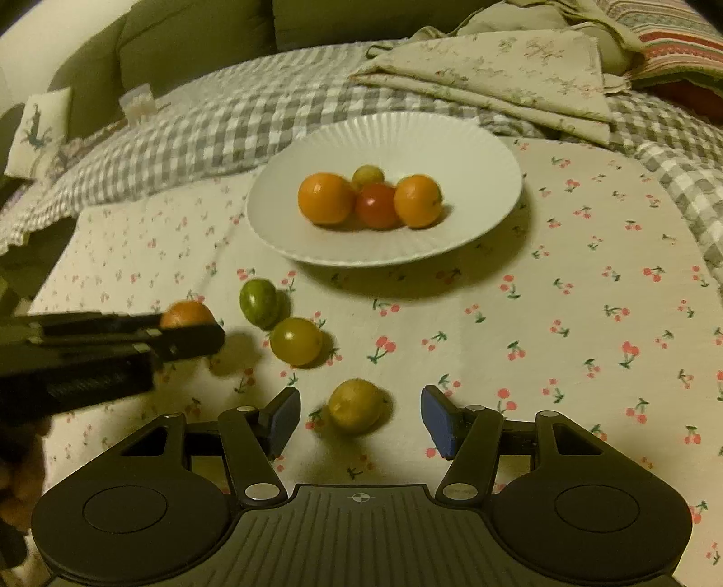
**the camera and the ribbed white plate at (x=383, y=244) more than 0.096 m apart? True or false?**
true

**the camera and the spot at (x=564, y=457) more than 0.1 m apart? True or false?**
false

**the camera and the spot at (x=455, y=418) more than 0.15 m apart? True or false?**
false

**the camera and the spot at (x=391, y=336) more than 0.4 m apart? True or false?**
false

**the camera and the spot at (x=269, y=30) more than 0.3 m apart? True or false?**
true

